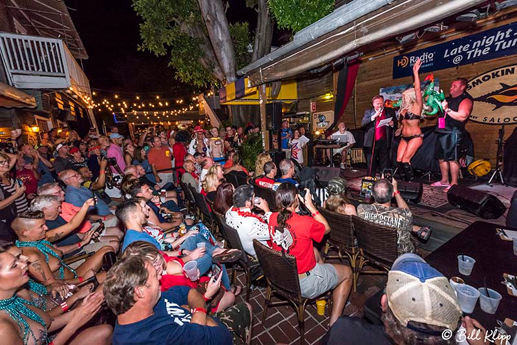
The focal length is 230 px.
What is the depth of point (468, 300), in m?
1.545
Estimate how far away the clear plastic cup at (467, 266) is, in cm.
186.2
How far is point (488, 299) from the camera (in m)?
1.508
